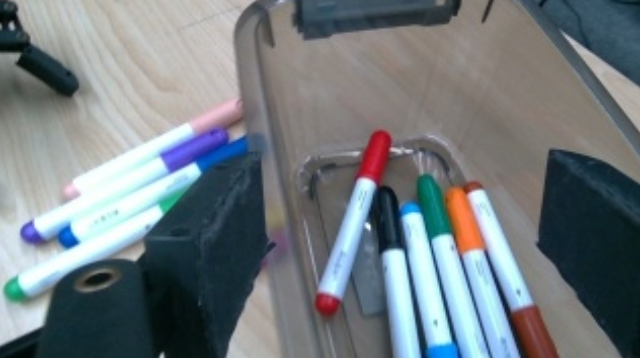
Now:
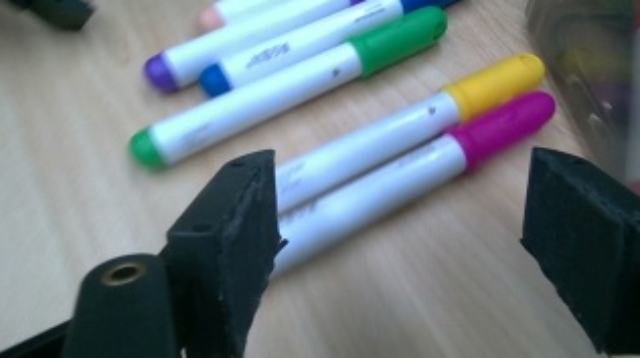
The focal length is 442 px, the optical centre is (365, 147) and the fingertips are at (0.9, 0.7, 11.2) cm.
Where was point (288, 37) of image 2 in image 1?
[120, 202]
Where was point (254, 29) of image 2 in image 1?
[99, 197]
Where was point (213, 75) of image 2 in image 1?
[67, 233]
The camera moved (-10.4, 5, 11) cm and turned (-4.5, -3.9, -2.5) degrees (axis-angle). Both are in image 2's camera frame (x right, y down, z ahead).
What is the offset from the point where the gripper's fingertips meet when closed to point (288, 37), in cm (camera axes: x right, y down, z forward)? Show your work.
In image 1: (120, 202)
Lens distortion: small
Corrected for the turn = (120, 202) rotated by (4.5, 3.9, 2.5) degrees = (158, 156)
Parallax in x = 158 - 288 = -130 px
Pixels from centre = 158 - 365 = -207 px
Depth = (focal length · move right - pixels from centre · move ahead) / parallax = (442 · (-10.4) - (-207) · 11) / (-130) = (-4596.8 - (-2277)) / (-130) = -2319.8 / (-130) = 17.8 cm
Right of the camera = (x - centre x) · depth / focal length = (288 - 365) · 17.8 / 442 = -3.1 cm
Down from the camera = (y - centre y) · depth / focal length = (37 - 147) · 17.8 / 442 = -4.4 cm
From the fingertips = (right, down, depth) - fingertips = (-3.1, -4.4, 17.8) - (0.9, 0.7, 11.2) = (-4.0, -5.1, 6.6) cm
Between the fingers? no
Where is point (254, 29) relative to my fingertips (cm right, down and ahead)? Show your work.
In image 1: (99, 197)
Lens distortion: small
Corrected for the turn = (99, 197) rotated by (4.5, 3.9, 2.5) degrees = (138, 150)
Parallax in y = 150 - 29 = 121 px
Pixels from centre = 150 - 147 = 3 px
Depth = (focal length · move down - pixels from centre · move ahead) / parallax = (442 · 5 - 3 · 11) / 121 = (2210 - 33) / 121 = 2177 / 121 = 18.0 cm
Right of the camera = (x - centre x) · depth / focal length = (254 - 365) · 18.0 / 442 = -4.5 cm
Down from the camera = (y - centre y) · depth / focal length = (29 - 147) · 18.0 / 442 = -4.8 cm
From the fingertips = (right, down, depth) - fingertips = (-4.5, -4.8, 18.0) - (0.9, 0.7, 11.2) = (-5.4, -5.5, 6.8) cm
Between the fingers? no
